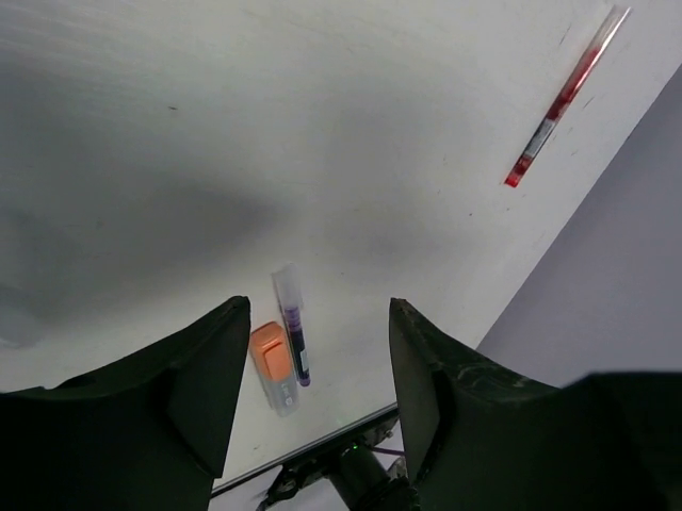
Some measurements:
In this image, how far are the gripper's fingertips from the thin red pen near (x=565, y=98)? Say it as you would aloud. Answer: twenty-nine centimetres
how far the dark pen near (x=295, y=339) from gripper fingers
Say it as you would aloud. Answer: fifteen centimetres
